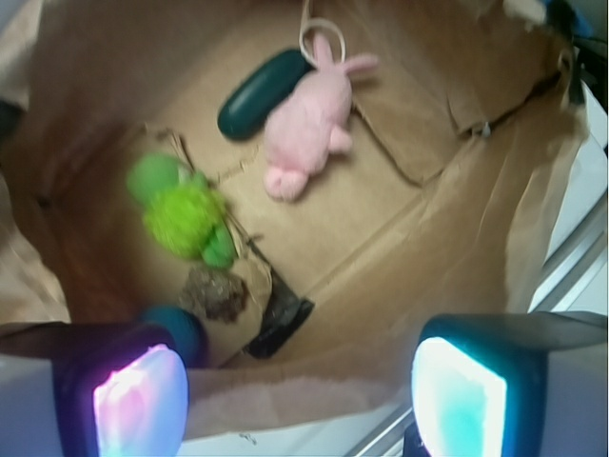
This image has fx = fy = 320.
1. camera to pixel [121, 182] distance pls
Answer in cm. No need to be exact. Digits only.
20
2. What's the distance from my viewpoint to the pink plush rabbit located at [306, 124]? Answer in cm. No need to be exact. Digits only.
17
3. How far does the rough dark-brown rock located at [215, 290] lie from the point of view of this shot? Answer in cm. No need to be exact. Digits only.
18
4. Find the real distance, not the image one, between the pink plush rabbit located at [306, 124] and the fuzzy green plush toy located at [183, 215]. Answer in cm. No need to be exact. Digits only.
8
